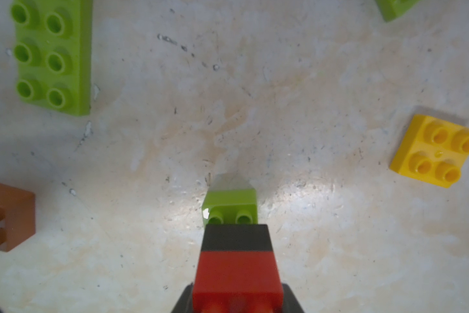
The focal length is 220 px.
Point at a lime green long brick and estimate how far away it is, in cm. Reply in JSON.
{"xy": [231, 207], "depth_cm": 11.8}
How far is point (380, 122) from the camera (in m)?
0.12
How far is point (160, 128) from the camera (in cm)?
13.0
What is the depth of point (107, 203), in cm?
14.7
